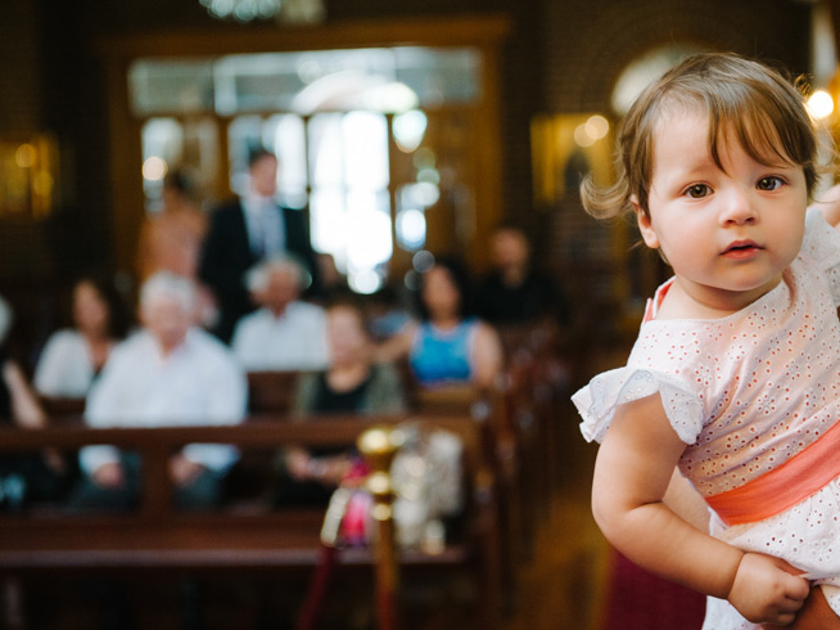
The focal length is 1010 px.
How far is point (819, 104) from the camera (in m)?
6.27
